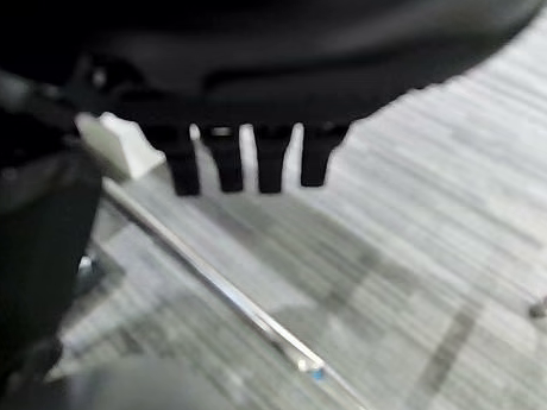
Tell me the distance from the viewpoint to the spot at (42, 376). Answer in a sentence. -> It's roughly 9.5 cm from the lens.
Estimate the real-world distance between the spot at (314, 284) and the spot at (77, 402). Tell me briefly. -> Roughly 59.1 cm in a straight line.
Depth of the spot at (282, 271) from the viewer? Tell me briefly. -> Looks like 67.6 cm.
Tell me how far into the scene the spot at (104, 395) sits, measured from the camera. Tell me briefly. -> Looks like 9.7 cm.
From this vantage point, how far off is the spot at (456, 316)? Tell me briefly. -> Maybe 63.7 cm.
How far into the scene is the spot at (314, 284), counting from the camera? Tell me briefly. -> 66.2 cm or so.
